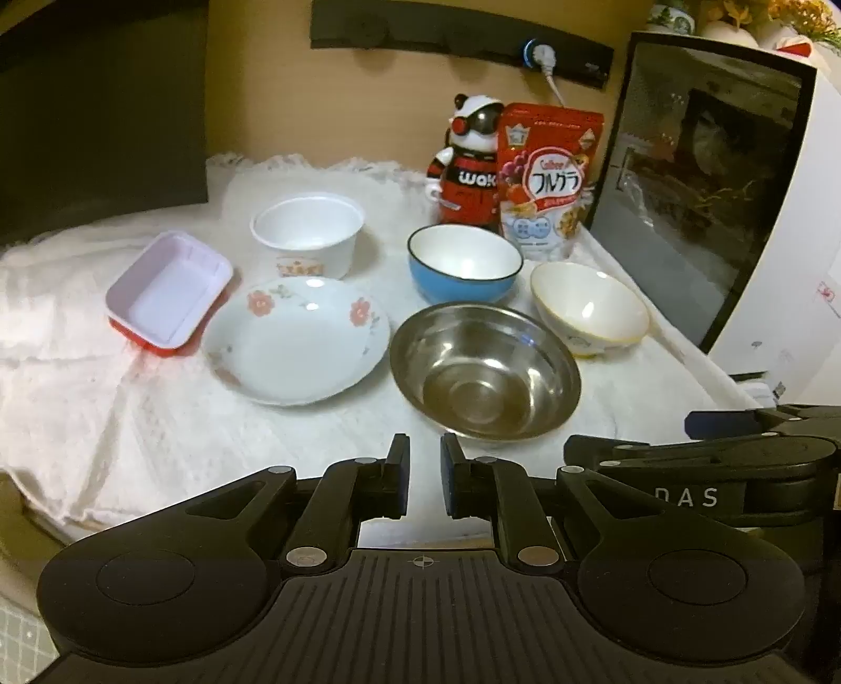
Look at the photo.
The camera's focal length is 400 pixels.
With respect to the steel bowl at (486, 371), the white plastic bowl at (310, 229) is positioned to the left in the frame.
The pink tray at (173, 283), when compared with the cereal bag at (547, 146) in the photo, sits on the left.
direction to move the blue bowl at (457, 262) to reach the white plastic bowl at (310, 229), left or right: left
